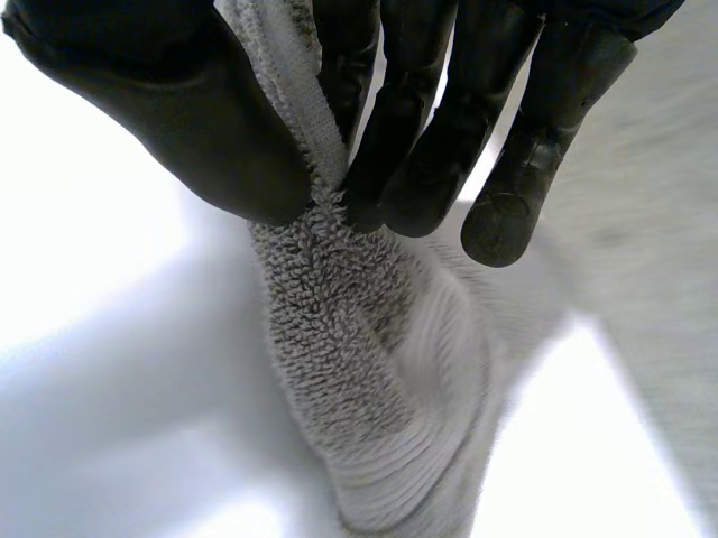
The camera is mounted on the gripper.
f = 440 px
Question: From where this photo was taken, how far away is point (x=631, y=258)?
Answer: 21.3 in, roughly.

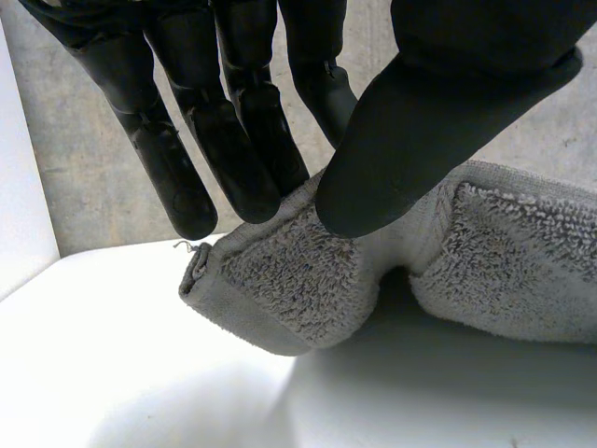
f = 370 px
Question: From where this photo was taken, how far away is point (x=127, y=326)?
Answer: 13.3 in, roughly.

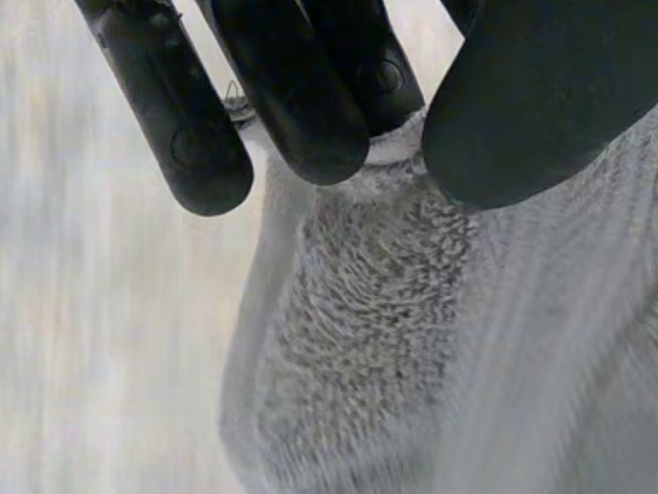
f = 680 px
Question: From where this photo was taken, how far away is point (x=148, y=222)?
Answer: 23.0 in, roughly.

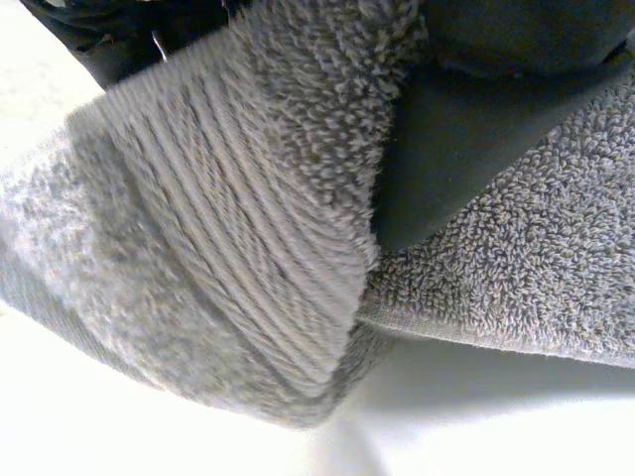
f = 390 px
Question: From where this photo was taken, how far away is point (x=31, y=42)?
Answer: 20.9 in, roughly.

